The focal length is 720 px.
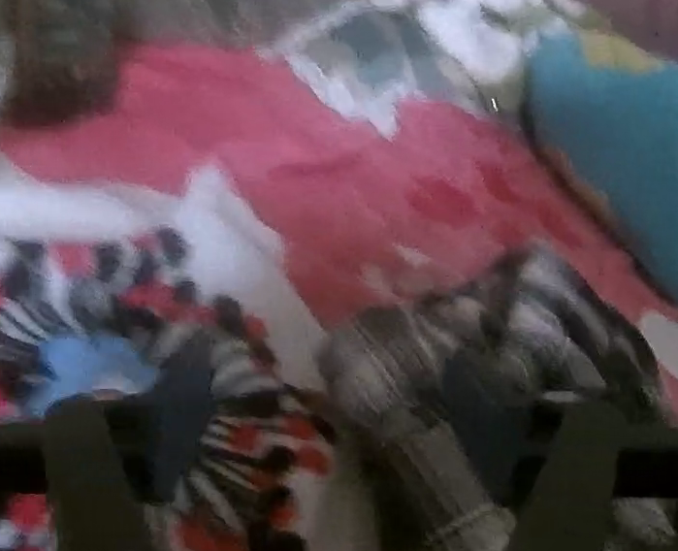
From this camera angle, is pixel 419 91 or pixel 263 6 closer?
pixel 263 6

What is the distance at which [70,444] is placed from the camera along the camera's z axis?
0.277 ft

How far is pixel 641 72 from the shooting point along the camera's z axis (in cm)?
57.8

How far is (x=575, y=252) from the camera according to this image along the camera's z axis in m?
0.527

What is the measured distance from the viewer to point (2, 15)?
22.9 cm

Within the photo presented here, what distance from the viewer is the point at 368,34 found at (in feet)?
1.727

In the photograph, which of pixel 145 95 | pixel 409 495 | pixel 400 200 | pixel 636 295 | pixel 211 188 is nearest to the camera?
pixel 409 495

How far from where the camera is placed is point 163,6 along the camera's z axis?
0.353m

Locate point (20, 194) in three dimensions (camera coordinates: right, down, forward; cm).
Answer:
(-10.1, -2.4, 21.4)

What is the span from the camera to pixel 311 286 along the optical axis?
27.1 centimetres

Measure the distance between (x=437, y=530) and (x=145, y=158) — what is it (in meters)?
0.188

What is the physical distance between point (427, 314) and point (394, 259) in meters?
0.093

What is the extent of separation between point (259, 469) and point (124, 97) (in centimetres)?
20.2

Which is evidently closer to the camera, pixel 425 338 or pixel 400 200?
pixel 425 338

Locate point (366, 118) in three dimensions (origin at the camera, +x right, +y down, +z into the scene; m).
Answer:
(0.018, -0.104, 0.475)

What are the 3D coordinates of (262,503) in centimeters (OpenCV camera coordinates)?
(-2.0, 6.0, 18.3)

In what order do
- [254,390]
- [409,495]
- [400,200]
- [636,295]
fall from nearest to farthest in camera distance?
[409,495] → [254,390] → [400,200] → [636,295]

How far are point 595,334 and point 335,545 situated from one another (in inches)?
4.98

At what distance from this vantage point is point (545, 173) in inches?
25.23

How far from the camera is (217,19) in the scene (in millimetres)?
397

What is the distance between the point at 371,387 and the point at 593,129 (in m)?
0.466

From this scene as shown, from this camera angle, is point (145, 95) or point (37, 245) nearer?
point (37, 245)

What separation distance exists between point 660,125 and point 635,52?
0.121 m
